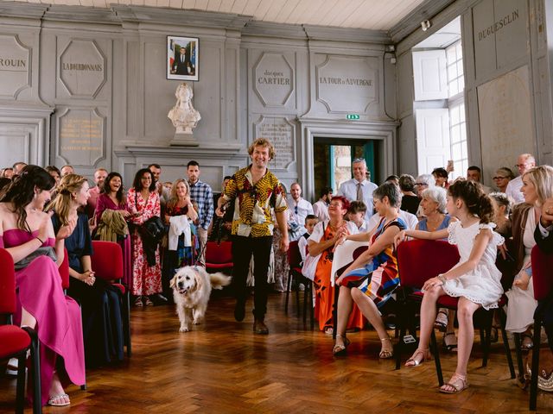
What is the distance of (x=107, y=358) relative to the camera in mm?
3105

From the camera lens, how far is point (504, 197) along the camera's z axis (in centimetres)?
373

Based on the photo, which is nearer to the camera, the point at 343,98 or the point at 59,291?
the point at 59,291

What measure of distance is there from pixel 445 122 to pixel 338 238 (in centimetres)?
552

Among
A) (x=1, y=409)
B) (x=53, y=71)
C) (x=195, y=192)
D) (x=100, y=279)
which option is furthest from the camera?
(x=53, y=71)

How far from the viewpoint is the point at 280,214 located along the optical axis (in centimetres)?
425

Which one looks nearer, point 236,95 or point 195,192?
point 195,192

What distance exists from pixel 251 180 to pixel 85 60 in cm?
533

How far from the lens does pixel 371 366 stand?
10.1ft

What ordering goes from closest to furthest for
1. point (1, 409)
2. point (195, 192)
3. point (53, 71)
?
1. point (1, 409)
2. point (195, 192)
3. point (53, 71)

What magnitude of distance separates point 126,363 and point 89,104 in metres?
5.94

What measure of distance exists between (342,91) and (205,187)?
3.70 meters

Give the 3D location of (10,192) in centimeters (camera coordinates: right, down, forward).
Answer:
(-126, -7, 247)

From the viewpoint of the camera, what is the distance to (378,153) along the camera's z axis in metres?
9.52

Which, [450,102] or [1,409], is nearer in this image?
[1,409]

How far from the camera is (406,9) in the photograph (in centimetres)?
843

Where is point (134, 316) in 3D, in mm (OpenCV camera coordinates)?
(-1380, 1061, 5055)

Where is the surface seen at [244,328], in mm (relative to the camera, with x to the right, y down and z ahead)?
(-271, 1014, 4348)

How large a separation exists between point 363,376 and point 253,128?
6356 millimetres

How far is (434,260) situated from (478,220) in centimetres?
35

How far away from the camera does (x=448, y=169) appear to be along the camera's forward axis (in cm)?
770

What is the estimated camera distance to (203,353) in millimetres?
3461

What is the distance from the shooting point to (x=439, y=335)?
399 cm
